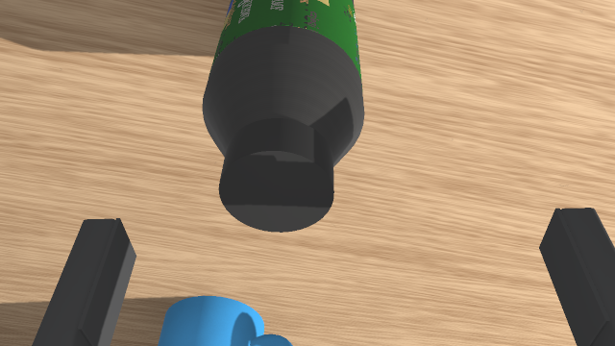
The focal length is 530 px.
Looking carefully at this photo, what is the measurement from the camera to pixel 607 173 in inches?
10.89

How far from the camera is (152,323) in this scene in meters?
0.387

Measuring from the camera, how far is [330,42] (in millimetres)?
154

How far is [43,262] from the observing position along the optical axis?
339 mm

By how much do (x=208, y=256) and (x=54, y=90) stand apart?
0.136 metres

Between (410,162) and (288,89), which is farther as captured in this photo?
(410,162)

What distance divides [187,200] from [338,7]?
160 millimetres

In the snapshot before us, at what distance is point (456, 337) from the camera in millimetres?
391

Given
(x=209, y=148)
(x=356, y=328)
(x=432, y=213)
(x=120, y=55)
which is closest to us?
(x=120, y=55)

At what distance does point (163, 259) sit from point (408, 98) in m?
0.187

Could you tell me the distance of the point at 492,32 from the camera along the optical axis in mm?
223

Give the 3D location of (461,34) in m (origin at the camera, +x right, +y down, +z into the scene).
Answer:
(0.066, -0.059, 0.224)

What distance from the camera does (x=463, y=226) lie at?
30.7 centimetres

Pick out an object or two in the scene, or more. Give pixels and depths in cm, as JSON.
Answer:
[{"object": "bottle", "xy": [283, 108], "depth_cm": 13.9}]

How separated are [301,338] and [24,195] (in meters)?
0.216

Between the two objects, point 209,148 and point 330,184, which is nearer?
point 330,184

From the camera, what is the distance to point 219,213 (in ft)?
0.998

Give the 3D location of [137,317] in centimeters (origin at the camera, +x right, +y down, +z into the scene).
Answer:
(-12.3, 10.5, 38.2)
